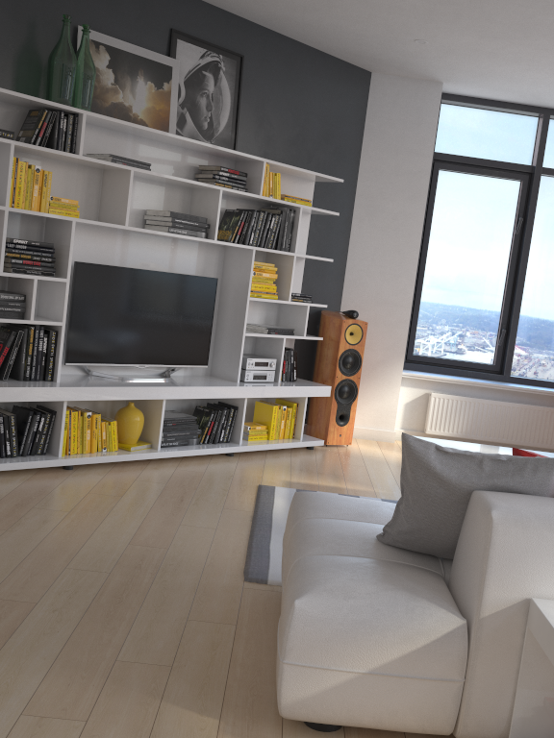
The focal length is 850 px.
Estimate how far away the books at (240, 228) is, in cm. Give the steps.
Endpoints: (245, 210), (237, 243)
Real span: about 23.8 cm
Apparent span = sqrt((245 - 237)^2 + (243 - 210)^2) = 34 px
Distance = focal length * real span / apparent span = 850 * 23.8 / 34 = 595.0 cm
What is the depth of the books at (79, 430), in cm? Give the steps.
Endpoints: (80, 408), (79, 454)
Real span: about 27.2 cm
Apparent span = sqrt((80 - 79)^2 + (454 - 408)^2) = 46 px
Distance = focal length * real span / apparent span = 850 * 27.2 / 46 = 502.6 cm
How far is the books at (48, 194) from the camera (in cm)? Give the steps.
Endpoints: (50, 171), (45, 212)
Real span: about 23.3 cm
Apparent span = sqrt((50 - 45)^2 + (212 - 171)^2) = 41 px
Distance = focal length * real span / apparent span = 850 * 23.3 / 41 = 483.0 cm
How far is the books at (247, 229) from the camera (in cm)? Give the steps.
Endpoints: (253, 211), (244, 244)
Real span: about 24.2 cm
Apparent span = sqrt((253 - 244)^2 + (244 - 211)^2) = 34 px
Distance = focal length * real span / apparent span = 850 * 24.2 / 34 = 605.0 cm
